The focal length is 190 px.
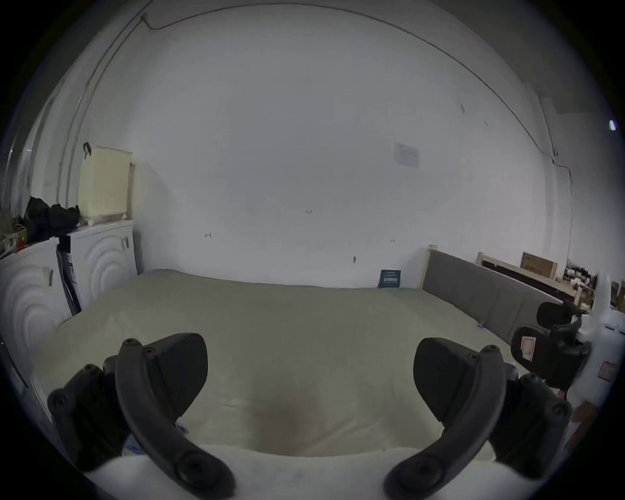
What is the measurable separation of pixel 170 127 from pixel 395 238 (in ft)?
5.999

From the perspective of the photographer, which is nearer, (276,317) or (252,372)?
(252,372)

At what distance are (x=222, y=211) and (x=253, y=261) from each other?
37.8 centimetres

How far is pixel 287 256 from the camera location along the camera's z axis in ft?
3.833

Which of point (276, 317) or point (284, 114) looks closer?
point (276, 317)

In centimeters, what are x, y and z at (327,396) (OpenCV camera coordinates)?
(4.0, 38.5, 39.0)

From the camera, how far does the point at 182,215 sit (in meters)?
1.021

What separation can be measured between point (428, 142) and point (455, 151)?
34.9 cm

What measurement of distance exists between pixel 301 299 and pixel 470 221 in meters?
1.681

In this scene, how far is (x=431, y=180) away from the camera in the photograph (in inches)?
46.58

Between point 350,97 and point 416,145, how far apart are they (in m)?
0.599

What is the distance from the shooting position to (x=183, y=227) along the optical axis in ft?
3.402

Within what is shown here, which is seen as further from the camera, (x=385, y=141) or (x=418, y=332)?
(x=385, y=141)

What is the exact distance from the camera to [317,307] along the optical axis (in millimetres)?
891

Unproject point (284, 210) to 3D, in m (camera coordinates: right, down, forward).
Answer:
(-0.175, -0.249, 1.105)

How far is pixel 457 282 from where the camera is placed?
89.4cm

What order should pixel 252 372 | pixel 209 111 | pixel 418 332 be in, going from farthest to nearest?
pixel 209 111 > pixel 418 332 > pixel 252 372

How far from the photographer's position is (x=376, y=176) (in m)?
1.130

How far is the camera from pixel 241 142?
97.1 cm

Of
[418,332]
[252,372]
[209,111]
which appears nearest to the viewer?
[252,372]

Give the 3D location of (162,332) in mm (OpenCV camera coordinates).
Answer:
(-545, 296, 479)

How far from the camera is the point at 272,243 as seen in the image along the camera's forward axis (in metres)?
1.139

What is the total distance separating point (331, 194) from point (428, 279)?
927mm
